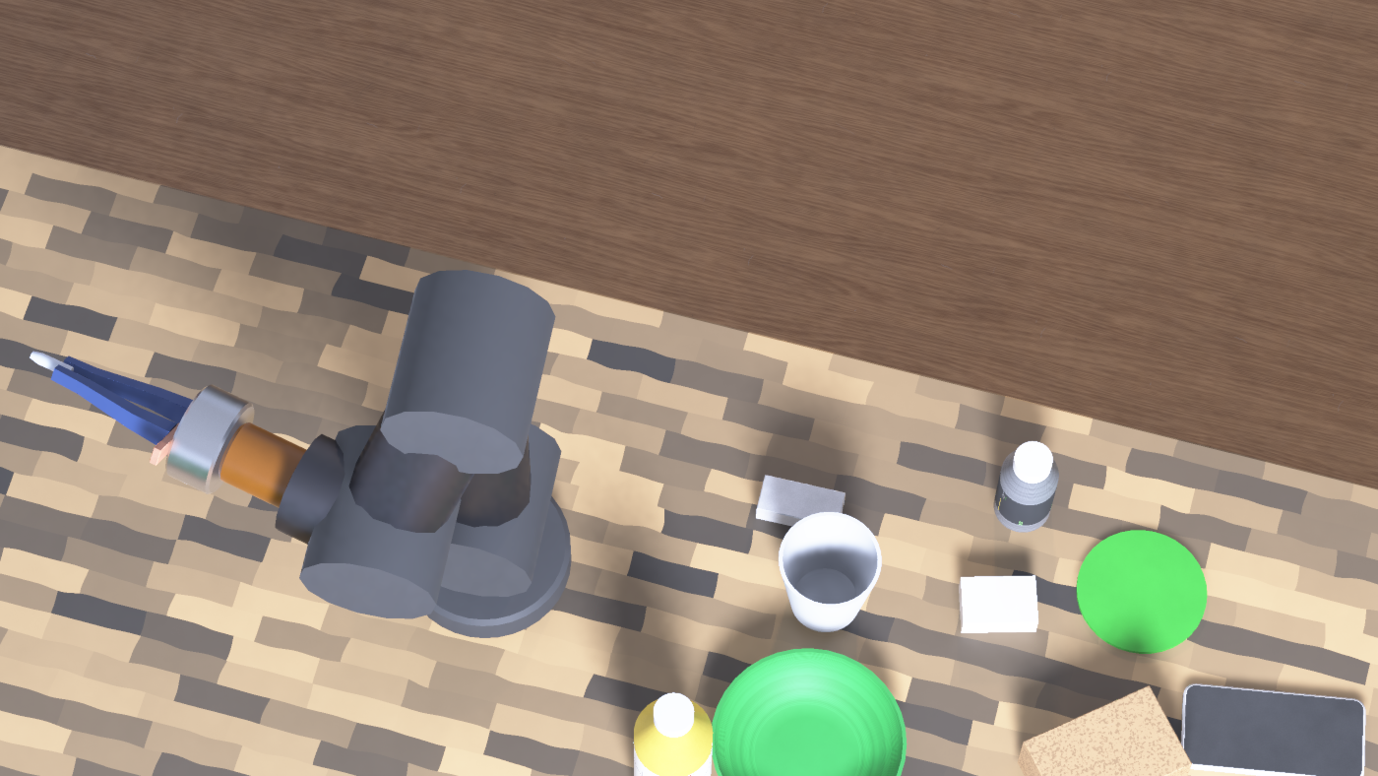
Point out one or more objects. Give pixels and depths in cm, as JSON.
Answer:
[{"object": "block", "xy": [998, 604], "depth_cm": 293.8}, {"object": "bottle", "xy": [672, 739], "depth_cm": 276.4}]

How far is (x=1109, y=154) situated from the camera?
3.859 metres

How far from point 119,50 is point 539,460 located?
1223 mm

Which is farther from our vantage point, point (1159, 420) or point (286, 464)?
point (1159, 420)

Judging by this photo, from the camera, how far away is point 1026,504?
2.934m

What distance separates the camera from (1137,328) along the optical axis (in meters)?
3.778

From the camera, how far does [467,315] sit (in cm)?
260.4

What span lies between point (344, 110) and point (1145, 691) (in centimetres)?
132.5

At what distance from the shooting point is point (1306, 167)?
385.5cm

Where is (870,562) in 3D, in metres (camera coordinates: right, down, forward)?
(0.141, 0.136, 2.908)

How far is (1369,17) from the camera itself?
12.890 ft

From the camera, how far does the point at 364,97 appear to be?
152.60 inches

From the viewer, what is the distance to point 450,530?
2.742 m

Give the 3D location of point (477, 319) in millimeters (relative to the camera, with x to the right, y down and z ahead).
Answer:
(-147, -48, 2603)

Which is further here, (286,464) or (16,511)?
(16,511)

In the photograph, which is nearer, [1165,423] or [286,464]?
[286,464]

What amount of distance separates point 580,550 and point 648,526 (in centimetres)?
5.8

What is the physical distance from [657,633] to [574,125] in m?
1.032
